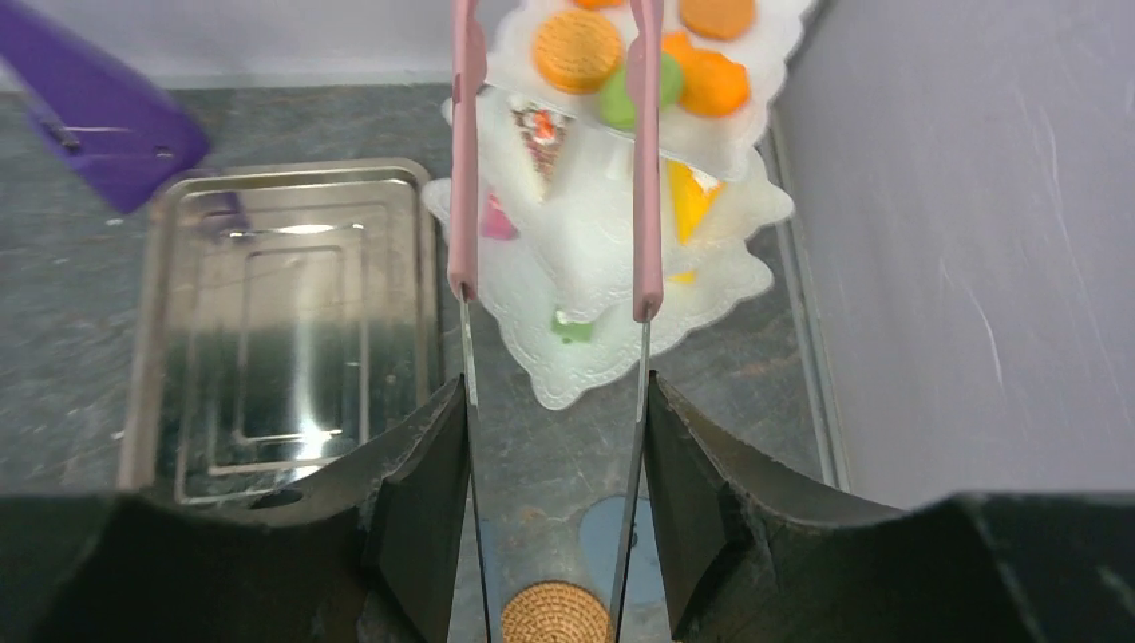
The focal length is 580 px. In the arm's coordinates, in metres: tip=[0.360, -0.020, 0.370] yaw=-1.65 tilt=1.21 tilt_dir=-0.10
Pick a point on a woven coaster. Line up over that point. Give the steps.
Woven coaster: at (553, 615)
Going straight down, the gripper lands at: (540, 479)
Error right in the image ~ 0.012 m
Error up in the image ~ -0.104 m
Image right, in the arm's axes = (cos(yaw), sin(yaw)) = (cos(-1.65), sin(-1.65)) = (-0.079, -0.997)
Image up, in the arm's axes = (-sin(yaw), cos(yaw)) = (0.997, -0.079)
Move = error right * image right + error up * image up = 0.012 * (-0.079, -0.997) + (-0.104) * (0.997, -0.079) = (-0.105, -0.004) m
Goal = tip + move = (0.360, -0.020) + (-0.105, -0.004) = (0.255, -0.024) m
Length of the move = sqrt((-0.105)**2 + (-0.004)**2) = 0.105 m
Lined up before the move (within 0.02 m)? 0.105 >= 0.02, so no
